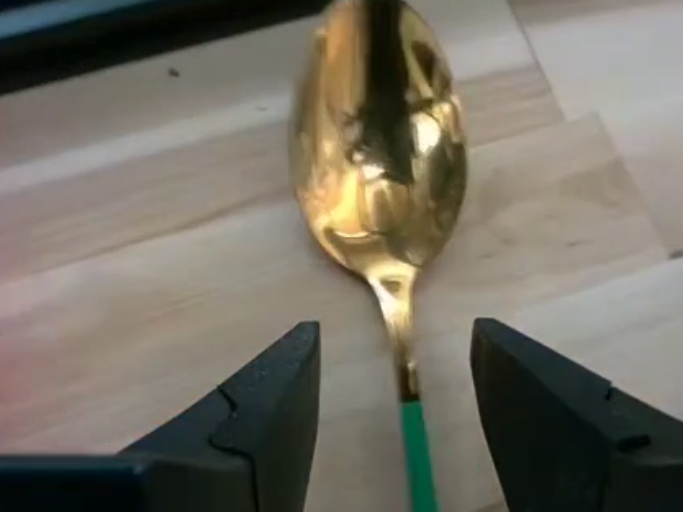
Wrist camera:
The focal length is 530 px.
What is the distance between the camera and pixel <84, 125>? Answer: 13 cm.
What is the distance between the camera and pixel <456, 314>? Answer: 12 cm.
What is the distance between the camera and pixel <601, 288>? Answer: 12 cm.
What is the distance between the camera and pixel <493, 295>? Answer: 12 cm.
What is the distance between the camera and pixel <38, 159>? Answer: 13 cm.
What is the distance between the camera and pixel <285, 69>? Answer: 14 cm.
